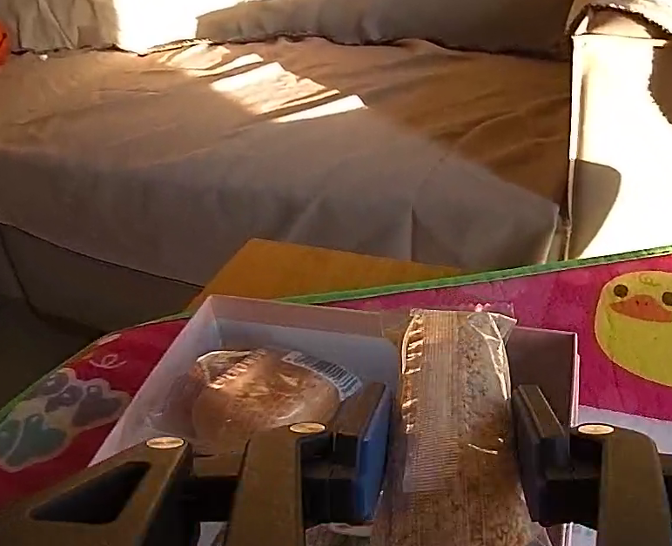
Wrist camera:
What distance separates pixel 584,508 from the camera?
90 mm.
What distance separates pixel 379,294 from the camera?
451 mm.
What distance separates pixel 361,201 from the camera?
787 mm.
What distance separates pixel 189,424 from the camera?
285 mm.
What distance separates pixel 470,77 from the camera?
1024 mm.
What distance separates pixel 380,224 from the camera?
779 mm.
